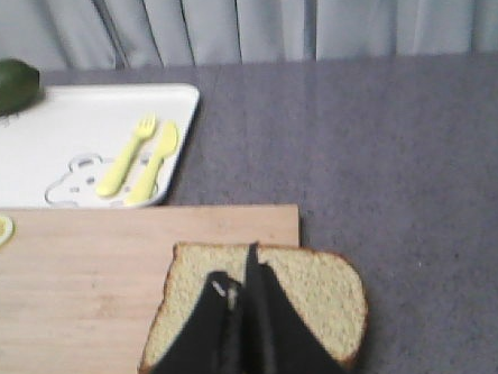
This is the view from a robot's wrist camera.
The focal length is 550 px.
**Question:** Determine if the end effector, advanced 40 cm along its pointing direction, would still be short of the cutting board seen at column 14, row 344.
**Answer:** No.

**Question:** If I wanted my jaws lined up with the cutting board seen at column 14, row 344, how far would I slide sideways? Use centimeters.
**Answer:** Left 15.5 cm.

